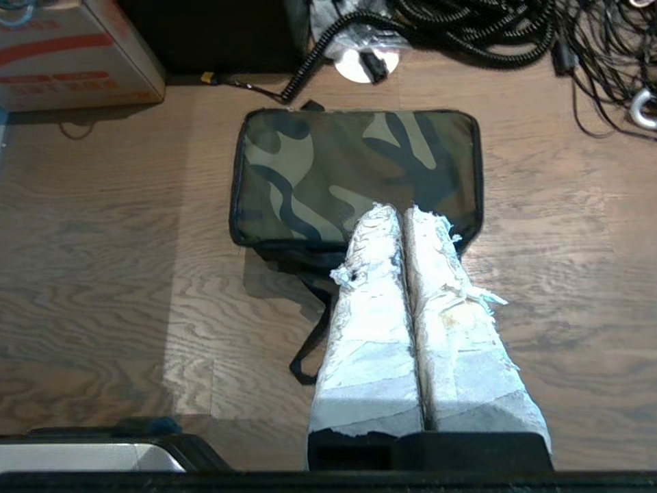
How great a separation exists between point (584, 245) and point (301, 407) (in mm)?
497

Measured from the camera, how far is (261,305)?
27.78 inches

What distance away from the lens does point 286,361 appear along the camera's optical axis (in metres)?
0.67

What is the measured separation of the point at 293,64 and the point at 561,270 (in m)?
0.57

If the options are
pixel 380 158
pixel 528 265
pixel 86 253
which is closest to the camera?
pixel 380 158

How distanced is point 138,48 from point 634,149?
32.93 inches

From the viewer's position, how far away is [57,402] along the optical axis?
27.85 inches

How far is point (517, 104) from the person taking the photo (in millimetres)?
740

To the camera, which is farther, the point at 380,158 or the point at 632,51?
the point at 632,51

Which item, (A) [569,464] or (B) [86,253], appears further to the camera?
(B) [86,253]

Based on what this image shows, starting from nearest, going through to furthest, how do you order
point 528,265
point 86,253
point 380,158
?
1. point 380,158
2. point 528,265
3. point 86,253

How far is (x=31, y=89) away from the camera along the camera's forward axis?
80.1 cm

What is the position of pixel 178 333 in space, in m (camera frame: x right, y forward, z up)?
(-0.233, 0.712, -0.136)

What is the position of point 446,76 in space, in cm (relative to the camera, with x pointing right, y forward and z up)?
(21.2, 77.6, 30.4)

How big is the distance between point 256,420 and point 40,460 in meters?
0.28

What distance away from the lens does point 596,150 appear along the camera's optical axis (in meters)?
0.70

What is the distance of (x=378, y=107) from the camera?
773 mm

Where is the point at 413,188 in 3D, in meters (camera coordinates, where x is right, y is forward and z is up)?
(0.107, 0.546, 0.072)

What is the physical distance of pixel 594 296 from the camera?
633 millimetres

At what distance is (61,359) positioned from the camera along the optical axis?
72.6cm

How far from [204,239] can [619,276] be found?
2.163 feet

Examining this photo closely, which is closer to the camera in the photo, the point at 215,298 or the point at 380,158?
the point at 380,158

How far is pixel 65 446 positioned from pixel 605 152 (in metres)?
0.83
